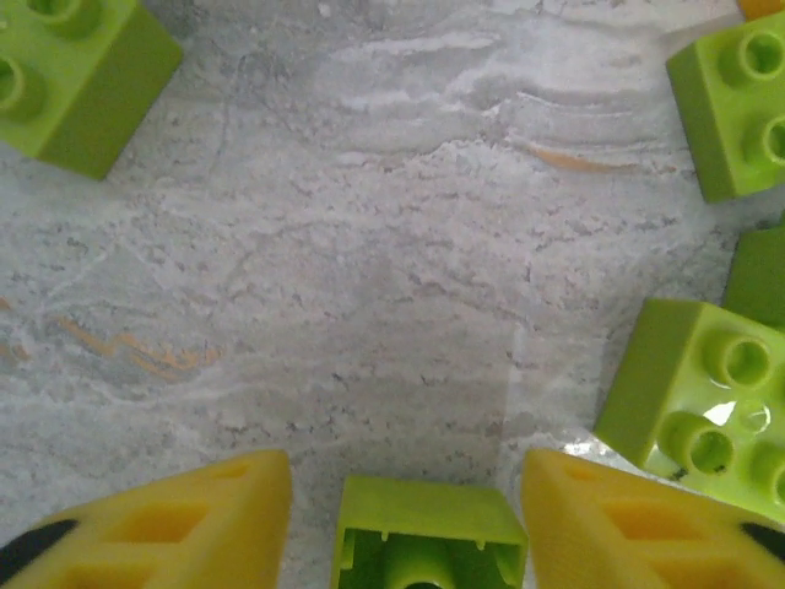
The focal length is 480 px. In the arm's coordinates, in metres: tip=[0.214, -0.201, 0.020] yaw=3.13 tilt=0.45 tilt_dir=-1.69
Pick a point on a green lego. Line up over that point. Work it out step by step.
Green lego: pixel (429, 524)
Where the gripper would land: (405, 476)
Offset right in the image ≈ 0.004 m
Offset up in the image ≈ -0.004 m
Image right, in the arm's axes = (cos(yaw), sin(yaw)) = (cos(3.13), sin(3.13)) = (-1.000, 0.012)
Image up, in the arm's axes = (-sin(yaw), cos(yaw)) = (-0.012, -1.000)
Move = offset right × image right + offset up × image up = 0.004 × (-1.000, 0.012) + (-0.004) × (-0.012, -1.000) = (-0.004, 0.004) m
New position = tip + move = (0.214, -0.201) + (-0.004, 0.004) = (0.210, -0.197) m
Distance to move = √((-0.004)² + 0.004²) = 0.006 m
Lined up before moving (within 0.02 m)? 0.006 < 0.02, so yes
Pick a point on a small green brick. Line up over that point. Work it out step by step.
Small green brick: pixel (756, 281)
Where the gripper would land: (405, 476)
Offset right in the image ≈ 0.069 m
Offset up in the image ≈ 0.038 m
Image right, in the arm's axes = (cos(yaw), sin(yaw)) = (cos(3.13), sin(3.13)) = (-1.000, 0.012)
Image up, in the arm's axes = (-sin(yaw), cos(yaw)) = (-0.012, -1.000)
Move = offset right × image right + offset up × image up = 0.069 × (-1.000, 0.012) + 0.038 × (-0.012, -1.000) = (-0.069, -0.037) m
New position = tip + move = (0.214, -0.201) + (-0.069, -0.037) = (0.145, -0.238) m
Distance to move = √((-0.069)² + (-0.037)²) = 0.078 m
Lined up before moving (within 0.02 m)? 0.078 ≥ 0.02, so no
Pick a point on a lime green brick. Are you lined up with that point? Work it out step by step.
Lime green brick: pixel (693, 411)
Where the gripper would land: (405, 476)
Offset right in the image ≈ 0.050 m
Offset up in the image ≈ 0.015 m
Image right, in the arm's axes = (cos(yaw), sin(yaw)) = (cos(3.13), sin(3.13)) = (-1.000, 0.012)
Image up, in the arm's axes = (-sin(yaw), cos(yaw)) = (-0.012, -1.000)
Move = offset right × image right + offset up × image up = 0.050 × (-1.000, 0.012) + 0.015 × (-0.012, -1.000) = (-0.050, -0.014) m
New position = tip + move = (0.214, -0.201) + (-0.050, -0.014) = (0.164, -0.215) m
Distance to move = √((-0.050)² + (-0.014)²) = 0.052 m
Lined up (within 0.02 m)? 0.052 ≥ 0.02, so no
